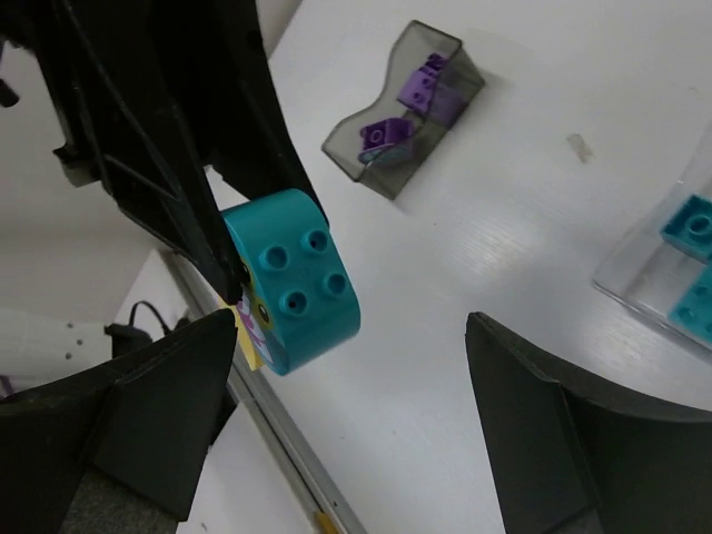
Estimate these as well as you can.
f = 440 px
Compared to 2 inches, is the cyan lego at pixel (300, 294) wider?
No.

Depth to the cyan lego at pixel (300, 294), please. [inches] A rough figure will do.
6 inches.

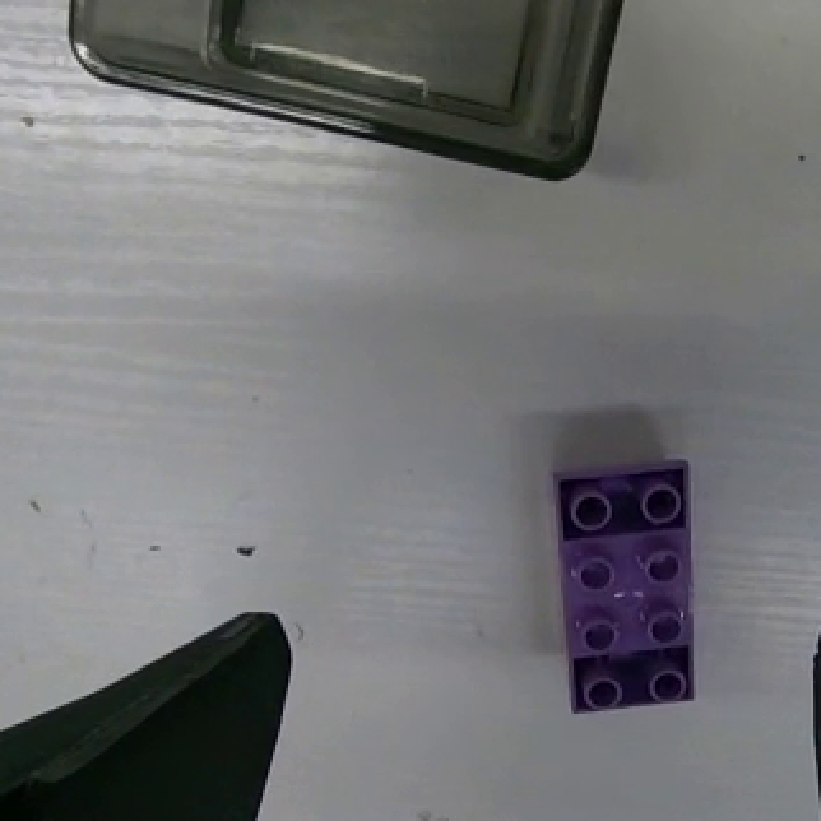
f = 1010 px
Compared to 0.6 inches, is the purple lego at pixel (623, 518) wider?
Yes.

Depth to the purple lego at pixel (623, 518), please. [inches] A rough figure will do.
9 inches.

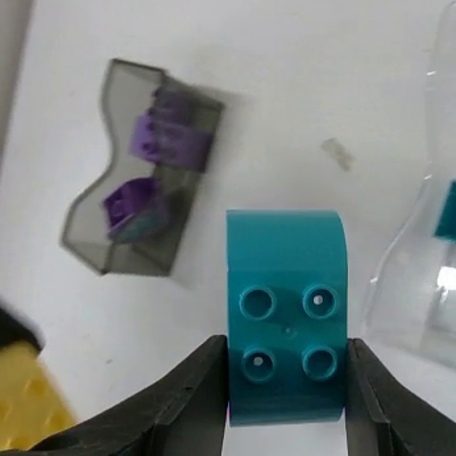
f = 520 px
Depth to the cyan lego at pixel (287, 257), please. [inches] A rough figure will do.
5 inches.

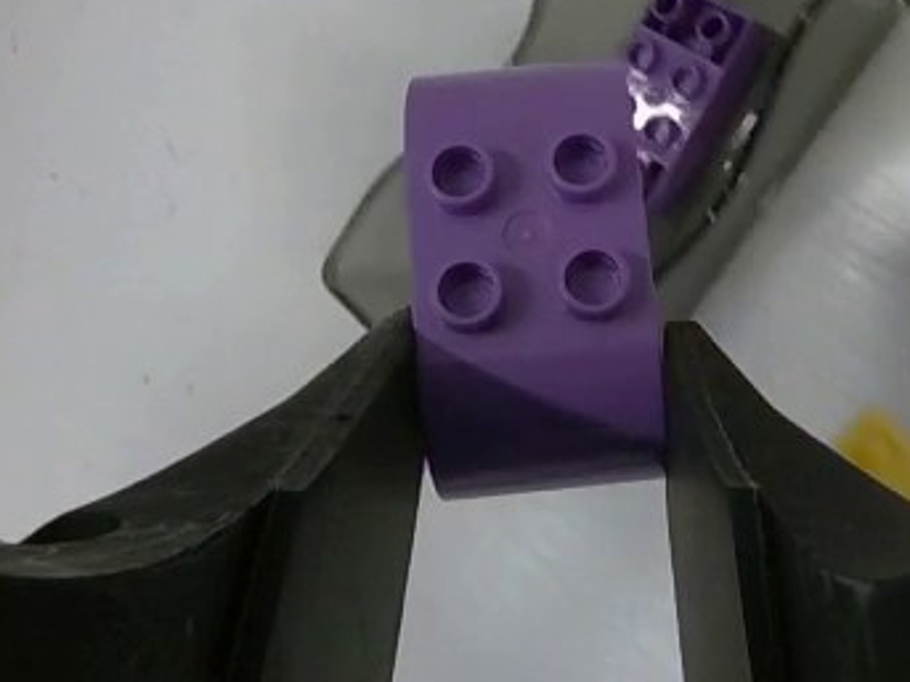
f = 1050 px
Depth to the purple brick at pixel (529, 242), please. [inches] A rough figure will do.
5 inches.

